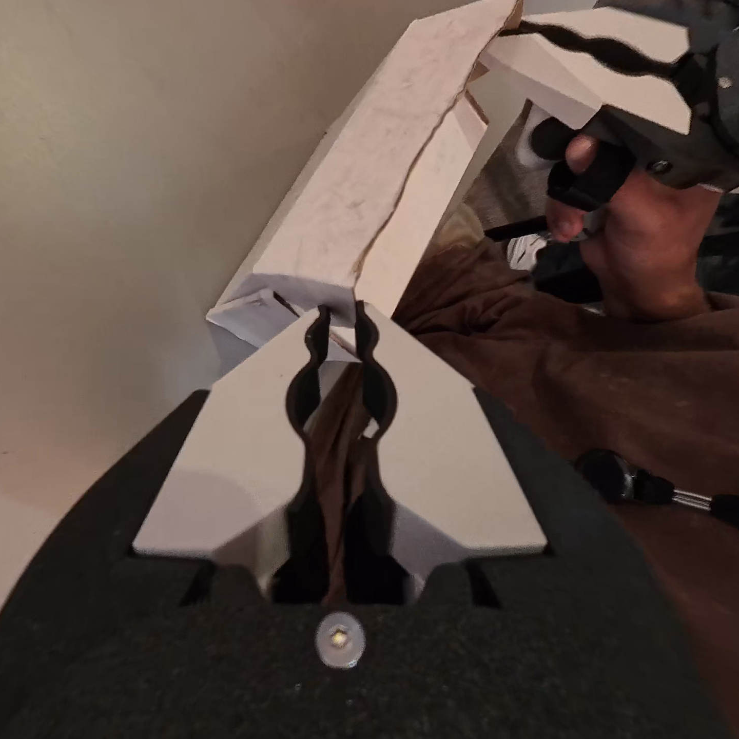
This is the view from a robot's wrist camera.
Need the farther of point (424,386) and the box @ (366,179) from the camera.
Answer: Probably the box @ (366,179).
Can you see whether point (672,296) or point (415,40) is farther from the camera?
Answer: That's point (672,296).
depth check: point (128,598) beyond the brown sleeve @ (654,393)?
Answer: No.
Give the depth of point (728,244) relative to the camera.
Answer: Roughly 152 cm from the viewpoint.
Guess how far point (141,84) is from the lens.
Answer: The camera is 21 cm from point (141,84).
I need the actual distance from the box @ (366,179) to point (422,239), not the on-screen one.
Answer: Straight line: 6 cm.
